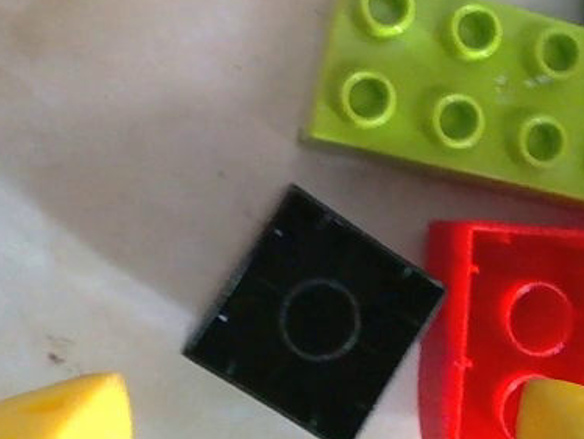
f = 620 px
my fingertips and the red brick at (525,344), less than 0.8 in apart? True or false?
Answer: False.
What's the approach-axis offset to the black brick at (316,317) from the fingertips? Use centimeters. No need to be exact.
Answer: 1 cm.
